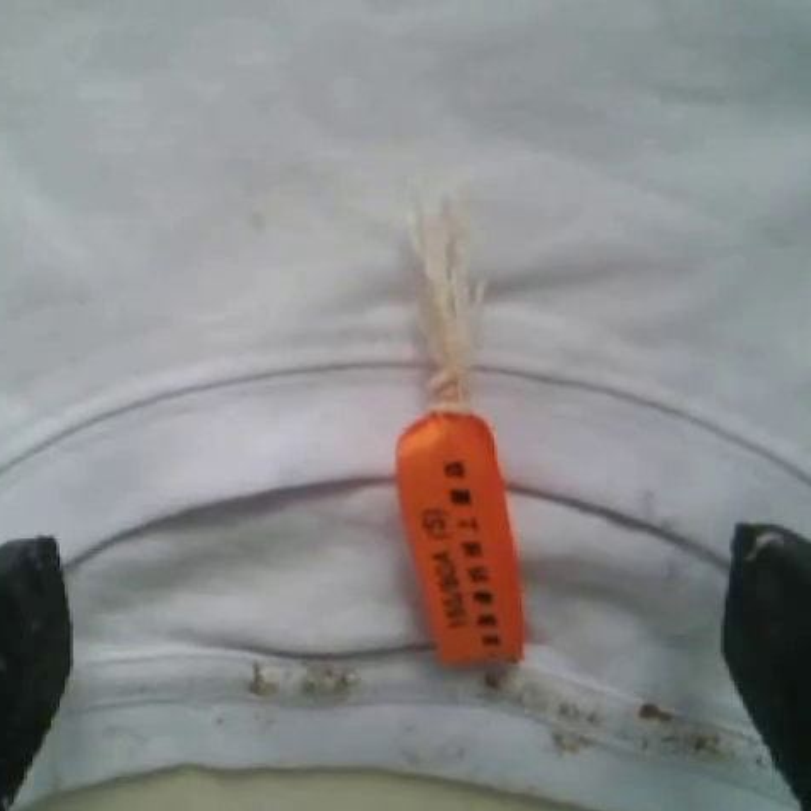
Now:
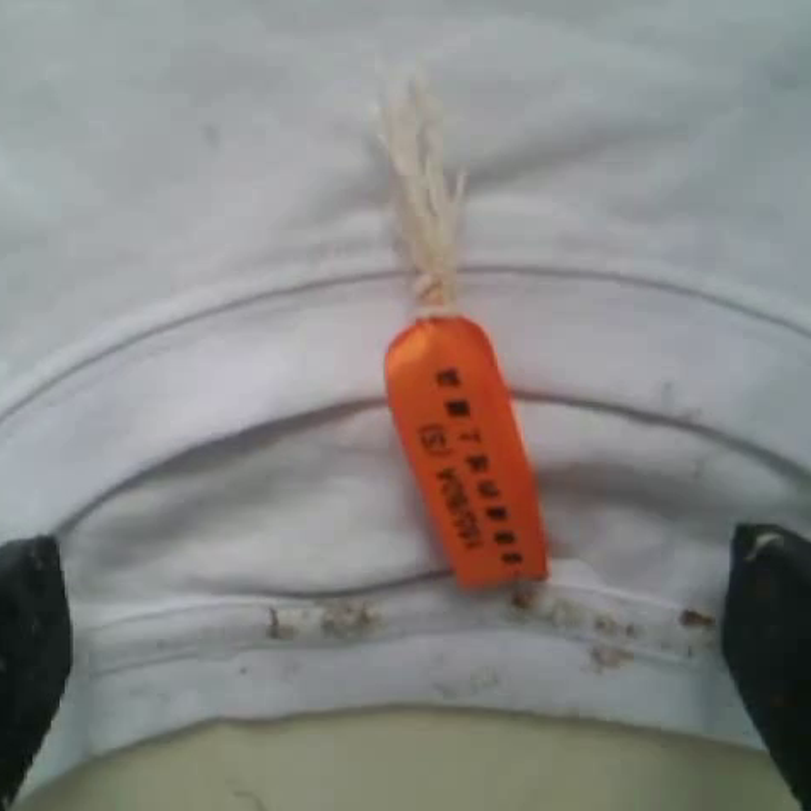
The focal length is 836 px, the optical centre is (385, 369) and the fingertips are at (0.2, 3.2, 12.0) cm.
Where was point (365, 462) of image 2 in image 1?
[361, 536]
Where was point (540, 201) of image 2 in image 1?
[552, 316]
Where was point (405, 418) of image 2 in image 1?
[411, 501]
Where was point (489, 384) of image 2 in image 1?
[490, 477]
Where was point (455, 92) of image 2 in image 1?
[484, 211]
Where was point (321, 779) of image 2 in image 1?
out of view
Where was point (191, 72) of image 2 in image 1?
[241, 161]
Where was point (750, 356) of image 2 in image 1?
[725, 476]
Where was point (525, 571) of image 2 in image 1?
[502, 653]
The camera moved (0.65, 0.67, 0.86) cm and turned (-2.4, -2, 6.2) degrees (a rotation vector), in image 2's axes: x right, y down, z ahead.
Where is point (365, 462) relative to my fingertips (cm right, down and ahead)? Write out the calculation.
Same point in image 1: (361, 536)
Lens distortion: small
Corrected for the turn = (361, 536) rotated by (2.4, 2, -6.2) degrees = (406, 500)
Disparity in x = 406 - 365 = 41 px
Pixels from centre = 406 - 385 = 21 px
Depth = (focal length × move right - pixels from centre × move ahead) / disparity = (836 × 0.65 - 21 × 0.86) / 41 = (543.4 - 18.06) / 41 = 525.34 / 41 = 12.8 cm
Right of the camera = (x - centre x) × depth / focal length = (365 - 385) × 12.8 / 836 = -0.3 cm
Down from the camera = (y - centre y) × depth / focal length = (462 - 369) × 12.8 / 836 = 1.4 cm
Offset = (right, down, depth) - fingertips = (-0.3, 1.4, 12.8) - (0.2, 3.2, 12.0) = (-0.5, -1.8, 0.8) cm
Between the fingers? maybe
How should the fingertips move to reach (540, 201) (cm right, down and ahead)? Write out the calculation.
Same point in image 1: (552, 316)
Lens distortion: small
Corrected for the turn = (552, 316) rotated by (2.4, 2, -6.2) degrees = (575, 261)
Disparity in y = 261 - 201 = 60 px
Pixels from centre = 261 - 369 = -108 px
Depth = (focal length × move down - pixels from centre × move ahead) / disparity = (836 × 0.67 - (-108) × 0.86) / 60 = (560.12 - (-92.88)) / 60 = 653 / 60 = 10.9 cm
Right of the camera = (x - centre x) × depth / focal length = (540 - 385) × 10.9 / 836 = 2.0 cm
Down from the camera = (y - centre y) × depth / focal length = (201 - 369) × 10.9 / 836 = -2.2 cm
Offset = (right, down, depth) - fingertips = (2.0, -2.2, 10.9) - (0.2, 3.2, 12.0) = (1.8, -5.4, -1.1) cm
Between the fingers? no
